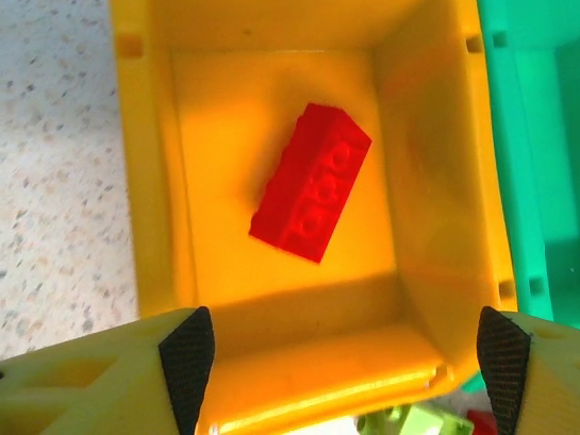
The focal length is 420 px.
Am I, at my fingertips, closer than 20 centimetres to the small red cube brick at [309, 189]? (yes/no)

yes

